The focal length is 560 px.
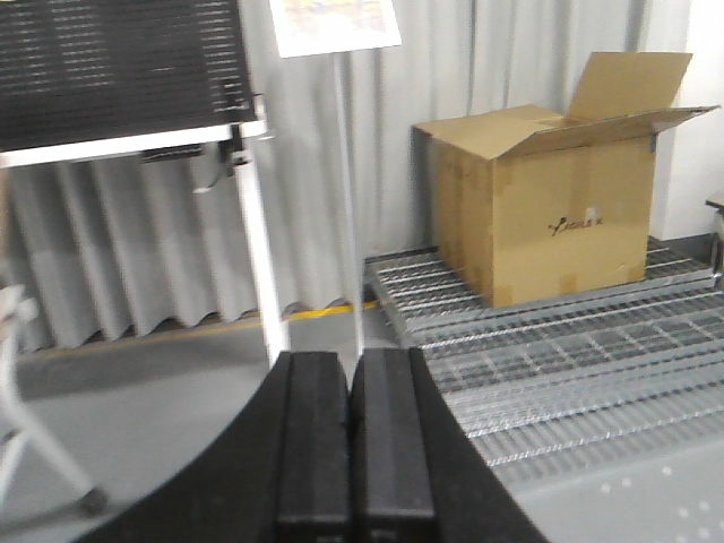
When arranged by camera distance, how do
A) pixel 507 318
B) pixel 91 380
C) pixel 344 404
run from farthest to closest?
pixel 91 380
pixel 507 318
pixel 344 404

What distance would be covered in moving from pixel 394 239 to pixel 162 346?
95.9cm

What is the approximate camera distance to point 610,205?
5.211 feet

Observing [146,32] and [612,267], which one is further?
[612,267]

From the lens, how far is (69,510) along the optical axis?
1.33 m

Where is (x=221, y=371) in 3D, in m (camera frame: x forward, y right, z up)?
(1.823, -0.417, -0.412)

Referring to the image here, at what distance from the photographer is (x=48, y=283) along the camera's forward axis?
192.0cm

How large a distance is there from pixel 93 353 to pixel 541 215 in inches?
62.43

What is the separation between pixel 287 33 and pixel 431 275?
3.122 ft

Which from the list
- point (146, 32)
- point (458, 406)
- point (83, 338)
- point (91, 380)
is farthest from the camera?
point (83, 338)

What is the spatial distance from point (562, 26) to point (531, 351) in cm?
117.7

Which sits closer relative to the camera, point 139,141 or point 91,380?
point 139,141

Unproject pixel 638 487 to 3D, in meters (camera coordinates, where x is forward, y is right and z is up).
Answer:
(1.263, 0.650, -0.544)

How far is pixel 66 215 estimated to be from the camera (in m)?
1.90

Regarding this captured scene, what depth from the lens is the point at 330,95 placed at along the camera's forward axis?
190.4cm

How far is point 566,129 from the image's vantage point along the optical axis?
1.35 metres

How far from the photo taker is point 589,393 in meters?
1.48

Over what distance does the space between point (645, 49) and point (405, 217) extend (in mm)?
1050

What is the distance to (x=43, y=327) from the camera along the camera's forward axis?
200.1 cm

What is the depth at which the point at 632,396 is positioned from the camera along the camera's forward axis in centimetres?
149.1

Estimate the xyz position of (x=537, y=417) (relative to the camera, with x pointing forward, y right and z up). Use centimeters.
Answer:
(144.4, 48.5, -44.5)

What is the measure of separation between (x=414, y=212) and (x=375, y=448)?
7.020 feet

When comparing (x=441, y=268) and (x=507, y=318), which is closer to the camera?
(x=507, y=318)
